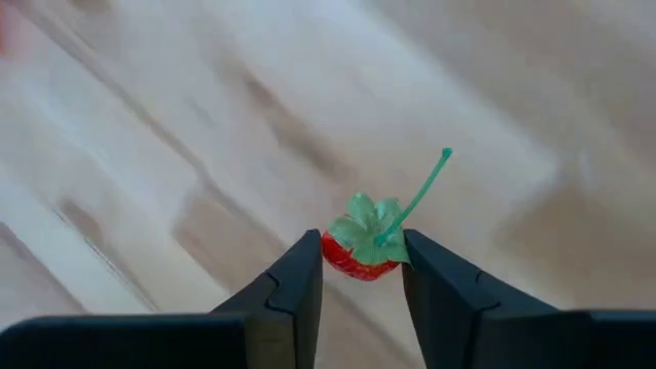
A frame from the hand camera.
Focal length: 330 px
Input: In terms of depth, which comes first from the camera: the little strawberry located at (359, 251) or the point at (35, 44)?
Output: The little strawberry located at (359, 251) is closest.
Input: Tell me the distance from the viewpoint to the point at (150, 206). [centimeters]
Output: About 16.6 cm.
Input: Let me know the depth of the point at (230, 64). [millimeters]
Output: Approximately 134 mm.
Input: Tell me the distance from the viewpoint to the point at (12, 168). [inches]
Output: 7.7 in.
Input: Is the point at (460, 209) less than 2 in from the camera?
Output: Nope
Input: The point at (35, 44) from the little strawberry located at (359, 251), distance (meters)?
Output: It's about 0.198 m.
